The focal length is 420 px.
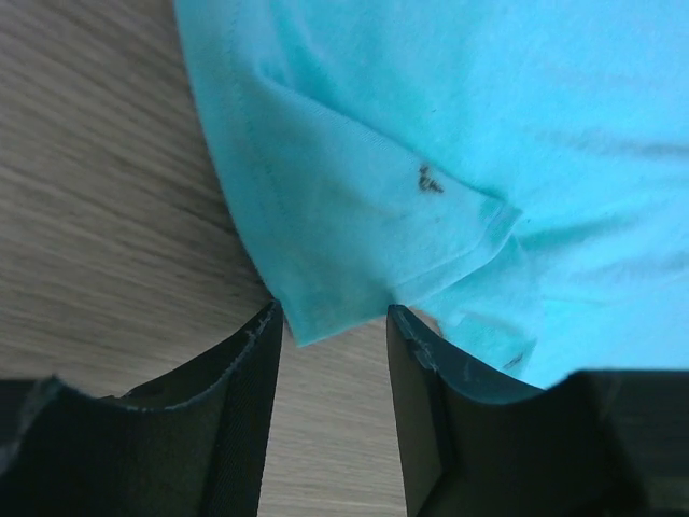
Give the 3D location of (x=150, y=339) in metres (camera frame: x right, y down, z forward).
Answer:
(-0.063, 0.025, 0.135)

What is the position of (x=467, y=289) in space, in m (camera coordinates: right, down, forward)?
(0.049, 0.011, 0.169)

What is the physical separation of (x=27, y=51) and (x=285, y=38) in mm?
62

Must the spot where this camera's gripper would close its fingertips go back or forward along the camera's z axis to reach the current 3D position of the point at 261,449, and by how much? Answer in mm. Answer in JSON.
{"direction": "back", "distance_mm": 35}

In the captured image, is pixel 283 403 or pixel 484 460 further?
pixel 283 403

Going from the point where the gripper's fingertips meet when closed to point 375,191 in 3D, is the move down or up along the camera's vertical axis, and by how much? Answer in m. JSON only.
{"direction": "up", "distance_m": 0.041}

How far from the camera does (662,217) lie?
0.720 feet

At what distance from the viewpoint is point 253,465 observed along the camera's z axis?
0.342 ft

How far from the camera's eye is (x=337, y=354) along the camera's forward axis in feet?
0.555

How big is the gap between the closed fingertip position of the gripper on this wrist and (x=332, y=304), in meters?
0.005

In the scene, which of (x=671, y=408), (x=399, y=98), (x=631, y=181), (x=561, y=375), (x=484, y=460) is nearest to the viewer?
(x=671, y=408)

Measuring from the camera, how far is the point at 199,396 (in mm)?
69

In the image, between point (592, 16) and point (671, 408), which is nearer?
point (671, 408)

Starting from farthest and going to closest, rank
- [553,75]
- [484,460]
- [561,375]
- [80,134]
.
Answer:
[561,375] > [553,75] > [80,134] > [484,460]

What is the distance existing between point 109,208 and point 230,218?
0.033m

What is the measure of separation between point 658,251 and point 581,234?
0.236 feet

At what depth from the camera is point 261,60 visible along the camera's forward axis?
114 millimetres

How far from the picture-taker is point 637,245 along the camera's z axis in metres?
0.219

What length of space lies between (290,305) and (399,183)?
0.056 metres

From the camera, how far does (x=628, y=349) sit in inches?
10.19

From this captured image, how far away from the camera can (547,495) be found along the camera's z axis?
46 mm

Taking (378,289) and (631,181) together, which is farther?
(631,181)

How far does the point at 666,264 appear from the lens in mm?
238

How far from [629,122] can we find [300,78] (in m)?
0.150

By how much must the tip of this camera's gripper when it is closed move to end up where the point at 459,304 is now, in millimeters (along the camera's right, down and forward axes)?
(49, -1, 22)

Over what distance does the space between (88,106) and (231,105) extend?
0.116 feet

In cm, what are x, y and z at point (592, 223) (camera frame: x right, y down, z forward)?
(11.5, -1.7, 19.6)
